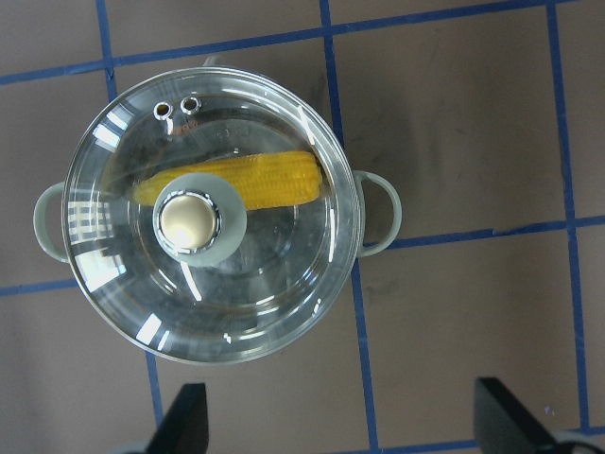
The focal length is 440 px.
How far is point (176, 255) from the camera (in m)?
0.308
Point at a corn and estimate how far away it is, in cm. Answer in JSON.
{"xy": [285, 179], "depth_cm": 38.4}
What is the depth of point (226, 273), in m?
0.451
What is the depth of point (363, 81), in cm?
47.0
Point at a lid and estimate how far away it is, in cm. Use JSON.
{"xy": [211, 202], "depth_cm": 29.4}
